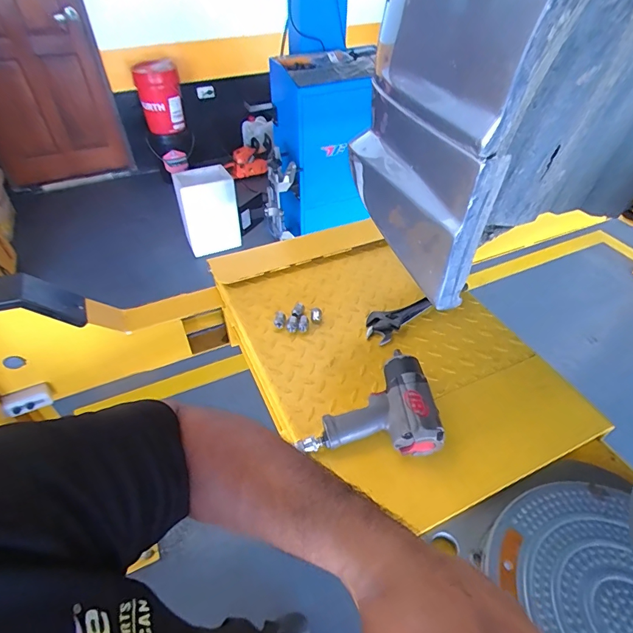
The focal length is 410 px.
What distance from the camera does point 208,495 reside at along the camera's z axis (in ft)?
1.027

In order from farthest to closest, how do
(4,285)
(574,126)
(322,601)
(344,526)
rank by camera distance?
(322,601)
(4,285)
(574,126)
(344,526)

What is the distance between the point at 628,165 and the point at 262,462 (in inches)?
21.11

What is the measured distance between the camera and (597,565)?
535mm

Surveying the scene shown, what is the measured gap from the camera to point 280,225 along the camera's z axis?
2.430 metres

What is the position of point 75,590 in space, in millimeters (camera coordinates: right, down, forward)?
(-116, 131, 199)

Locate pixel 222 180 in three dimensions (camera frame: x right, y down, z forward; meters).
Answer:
(-0.554, -0.801, 2.438)

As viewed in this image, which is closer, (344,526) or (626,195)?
(344,526)

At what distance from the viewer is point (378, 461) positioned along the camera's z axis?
0.623 metres

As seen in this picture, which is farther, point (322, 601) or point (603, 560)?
point (322, 601)

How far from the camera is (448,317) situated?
868 millimetres

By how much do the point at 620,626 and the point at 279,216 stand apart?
2.141 metres

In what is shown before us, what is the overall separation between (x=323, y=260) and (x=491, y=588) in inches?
31.78

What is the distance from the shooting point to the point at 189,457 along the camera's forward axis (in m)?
0.324

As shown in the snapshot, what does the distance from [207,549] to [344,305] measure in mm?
1032

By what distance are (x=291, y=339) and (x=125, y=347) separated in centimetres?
39.9

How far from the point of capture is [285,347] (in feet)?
2.614

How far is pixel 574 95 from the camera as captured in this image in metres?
0.406

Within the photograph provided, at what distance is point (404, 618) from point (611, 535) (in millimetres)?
521

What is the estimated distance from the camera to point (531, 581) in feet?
1.695

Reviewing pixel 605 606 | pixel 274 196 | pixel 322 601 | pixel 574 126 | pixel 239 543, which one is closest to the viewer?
pixel 574 126

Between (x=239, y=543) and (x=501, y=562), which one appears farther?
(x=239, y=543)

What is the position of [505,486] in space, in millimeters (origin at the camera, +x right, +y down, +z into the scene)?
(280, 251, 613)
